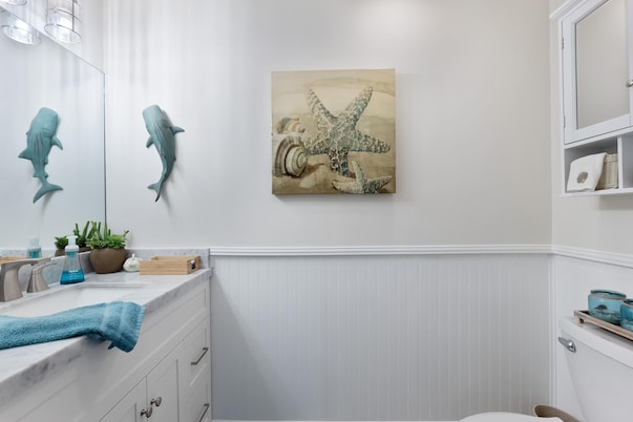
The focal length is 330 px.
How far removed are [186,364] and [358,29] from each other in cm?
186

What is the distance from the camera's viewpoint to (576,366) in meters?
1.24

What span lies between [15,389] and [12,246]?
36.1 inches

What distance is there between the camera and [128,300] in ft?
3.67

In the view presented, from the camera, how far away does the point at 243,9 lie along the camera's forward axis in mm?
1765

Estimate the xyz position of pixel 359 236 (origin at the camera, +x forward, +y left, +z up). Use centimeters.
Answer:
(175, -23, -14)

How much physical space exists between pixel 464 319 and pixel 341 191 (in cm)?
94

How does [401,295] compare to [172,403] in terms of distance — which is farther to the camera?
[401,295]

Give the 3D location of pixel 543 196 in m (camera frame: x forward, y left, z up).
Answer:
(1.74, -1.19, 0.07)

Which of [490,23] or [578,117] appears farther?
[490,23]

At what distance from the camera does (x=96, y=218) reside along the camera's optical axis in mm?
1725

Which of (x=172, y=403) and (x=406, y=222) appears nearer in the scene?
(x=172, y=403)

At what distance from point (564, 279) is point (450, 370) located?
738 millimetres

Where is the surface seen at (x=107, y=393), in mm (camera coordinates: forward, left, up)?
(910, 594, -518)

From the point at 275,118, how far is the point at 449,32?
1027 millimetres

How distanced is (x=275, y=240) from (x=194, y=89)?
0.94 meters

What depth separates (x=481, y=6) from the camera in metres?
1.75

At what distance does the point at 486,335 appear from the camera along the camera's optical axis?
68.6 inches

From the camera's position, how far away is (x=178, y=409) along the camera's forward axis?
1.35m

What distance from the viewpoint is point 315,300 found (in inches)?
69.1

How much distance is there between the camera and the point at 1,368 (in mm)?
635
